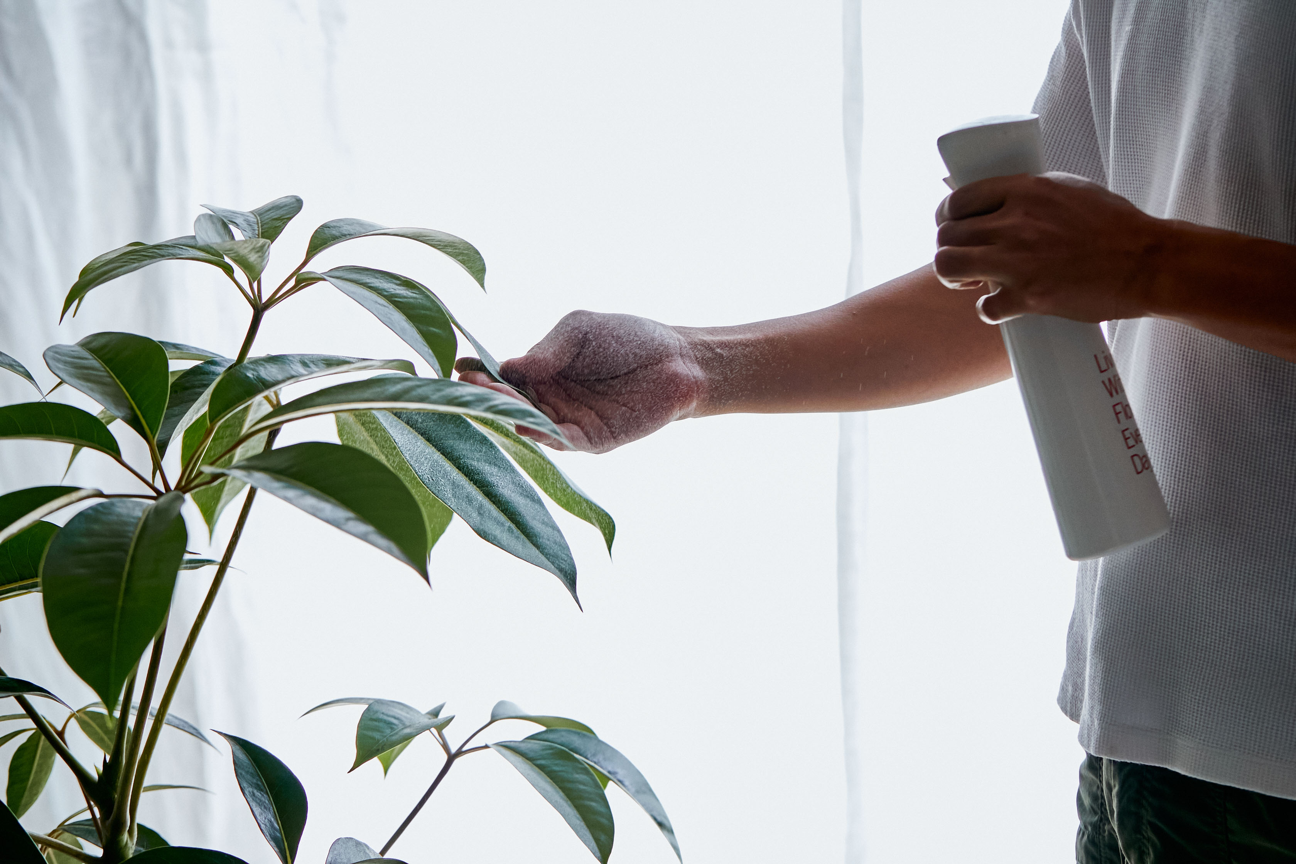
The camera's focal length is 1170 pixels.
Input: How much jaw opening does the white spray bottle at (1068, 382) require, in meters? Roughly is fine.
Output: about 0.06 m
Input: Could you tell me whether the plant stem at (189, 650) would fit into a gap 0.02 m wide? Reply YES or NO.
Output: YES
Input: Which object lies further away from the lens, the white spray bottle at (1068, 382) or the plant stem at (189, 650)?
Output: the white spray bottle
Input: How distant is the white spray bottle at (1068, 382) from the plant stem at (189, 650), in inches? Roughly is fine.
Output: about 22 in
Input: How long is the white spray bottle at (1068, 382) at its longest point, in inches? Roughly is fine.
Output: about 12 in
